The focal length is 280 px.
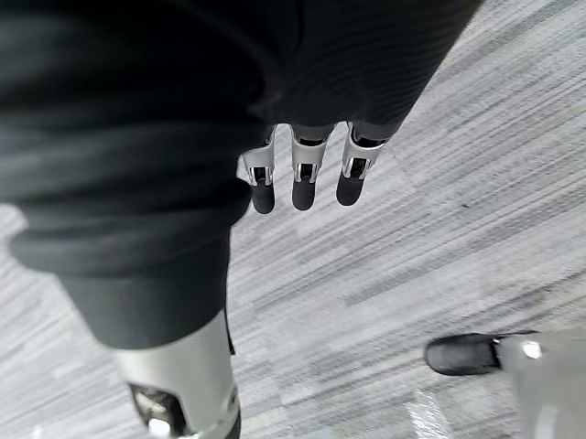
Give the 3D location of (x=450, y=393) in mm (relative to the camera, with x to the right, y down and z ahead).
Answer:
(296, 290, 490)

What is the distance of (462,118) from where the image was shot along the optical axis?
54.5cm

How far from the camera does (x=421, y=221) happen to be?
0.541m

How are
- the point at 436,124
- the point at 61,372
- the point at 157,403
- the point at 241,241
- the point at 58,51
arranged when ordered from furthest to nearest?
the point at 61,372 → the point at 241,241 → the point at 436,124 → the point at 157,403 → the point at 58,51

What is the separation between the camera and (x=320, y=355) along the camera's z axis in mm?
586

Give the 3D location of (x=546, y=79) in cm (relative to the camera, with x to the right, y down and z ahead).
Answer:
(48.0, -28.0, 49.4)

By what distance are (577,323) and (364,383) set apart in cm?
36.4

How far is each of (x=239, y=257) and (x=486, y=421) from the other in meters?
0.586

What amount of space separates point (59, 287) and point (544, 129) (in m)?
1.621

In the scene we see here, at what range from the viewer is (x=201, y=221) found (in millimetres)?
56

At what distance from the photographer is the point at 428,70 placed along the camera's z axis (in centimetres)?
7.0

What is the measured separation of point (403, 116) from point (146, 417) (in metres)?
0.117

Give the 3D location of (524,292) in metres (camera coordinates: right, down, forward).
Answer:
(0.407, 0.104, 0.467)

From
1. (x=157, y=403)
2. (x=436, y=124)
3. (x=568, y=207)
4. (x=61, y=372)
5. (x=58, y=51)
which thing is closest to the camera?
(x=58, y=51)

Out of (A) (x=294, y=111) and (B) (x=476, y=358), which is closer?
(A) (x=294, y=111)

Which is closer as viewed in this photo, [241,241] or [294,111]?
[294,111]

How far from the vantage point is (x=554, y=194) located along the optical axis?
468 millimetres

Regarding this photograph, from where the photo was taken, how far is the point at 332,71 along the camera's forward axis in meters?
0.064

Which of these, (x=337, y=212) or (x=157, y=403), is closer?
(x=157, y=403)

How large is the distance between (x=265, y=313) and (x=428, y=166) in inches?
18.81

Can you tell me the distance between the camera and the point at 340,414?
0.554 m

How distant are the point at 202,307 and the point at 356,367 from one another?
1.903 feet

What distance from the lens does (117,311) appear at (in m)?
0.051
